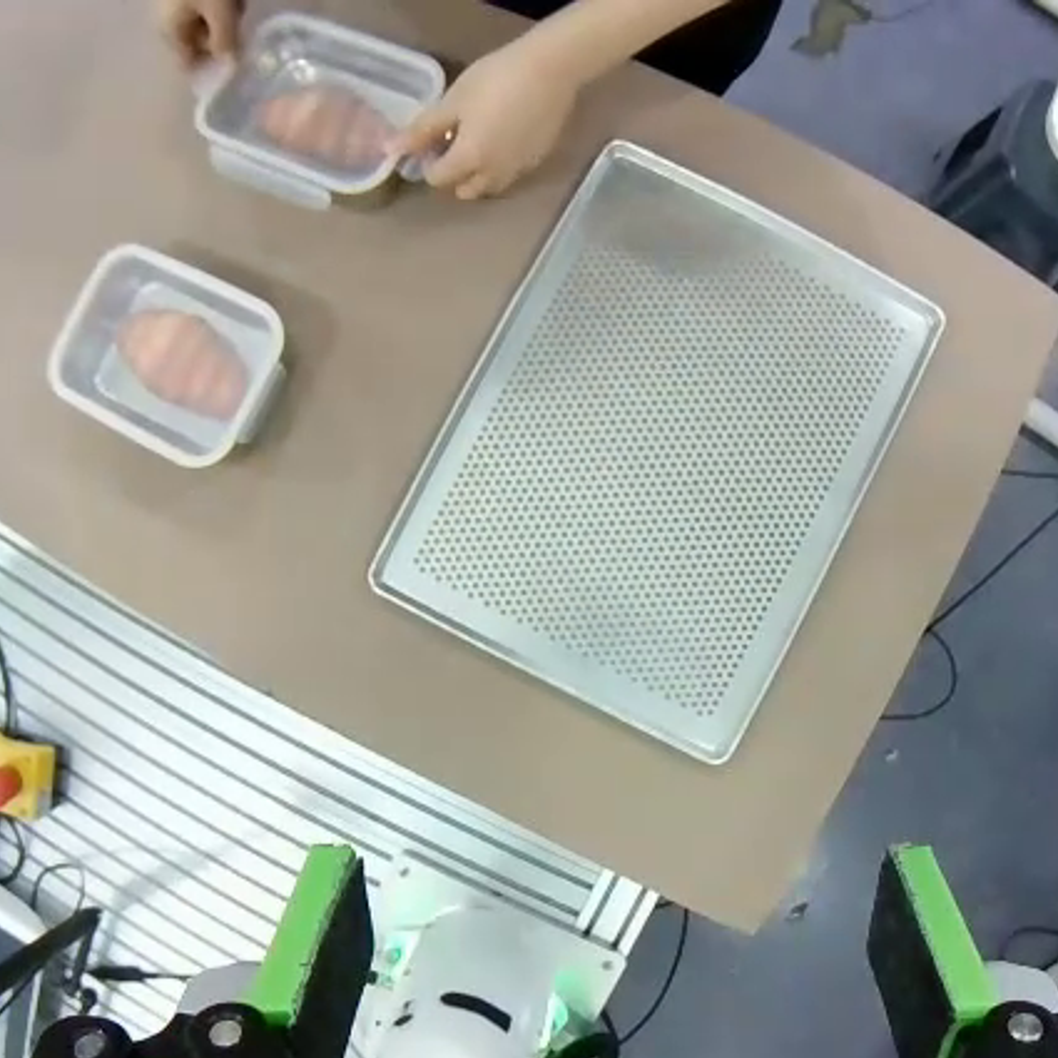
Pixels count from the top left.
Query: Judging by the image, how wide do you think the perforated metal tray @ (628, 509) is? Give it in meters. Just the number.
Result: 0.308
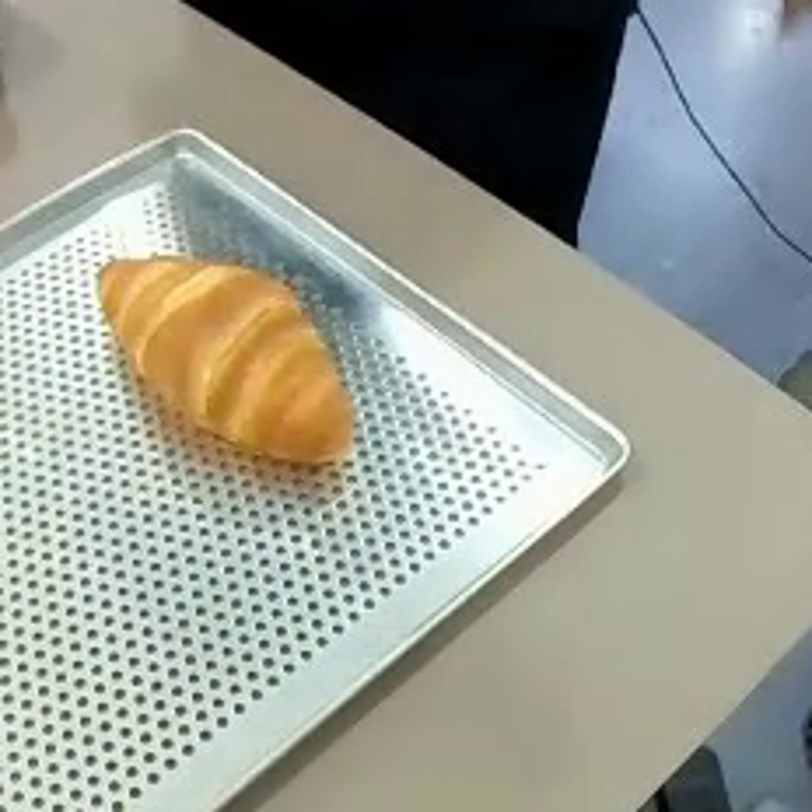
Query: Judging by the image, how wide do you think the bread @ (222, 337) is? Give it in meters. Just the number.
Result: 0.069
